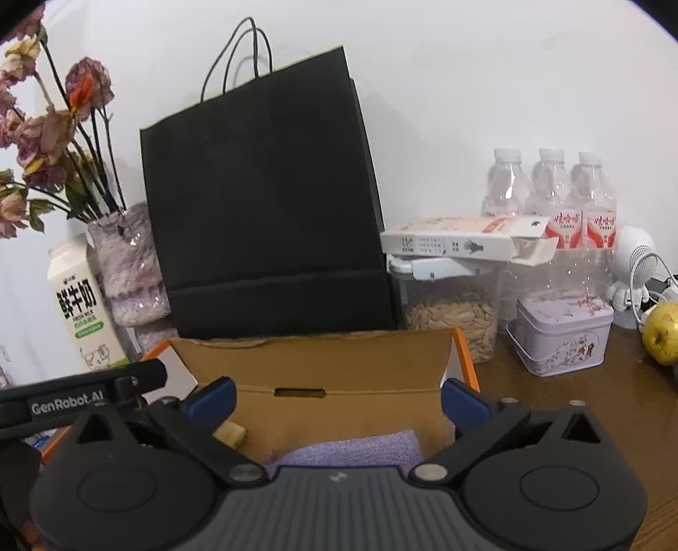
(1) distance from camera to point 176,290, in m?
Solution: 0.333
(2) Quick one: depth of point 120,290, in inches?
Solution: 12.6
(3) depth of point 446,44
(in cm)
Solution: 26.6
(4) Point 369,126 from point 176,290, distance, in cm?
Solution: 29.9
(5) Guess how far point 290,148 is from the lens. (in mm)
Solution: 248
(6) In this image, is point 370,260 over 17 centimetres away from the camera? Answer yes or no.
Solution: yes
